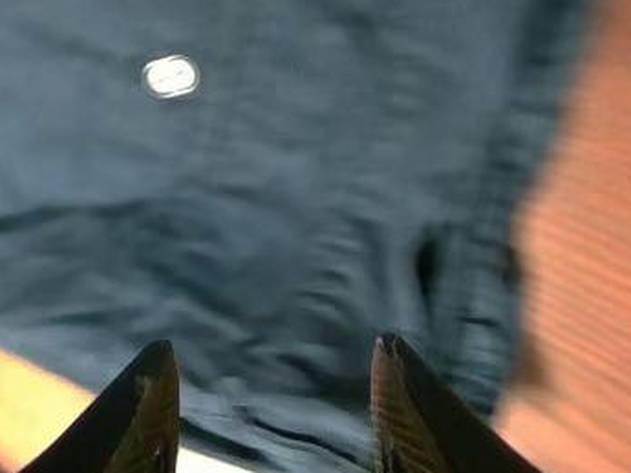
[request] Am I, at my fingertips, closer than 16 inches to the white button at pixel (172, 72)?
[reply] Yes
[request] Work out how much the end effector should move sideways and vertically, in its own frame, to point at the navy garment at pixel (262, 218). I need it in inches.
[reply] 0.2 inches left and 2.0 inches down
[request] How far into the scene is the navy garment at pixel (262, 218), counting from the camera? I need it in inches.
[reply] 9.7 inches
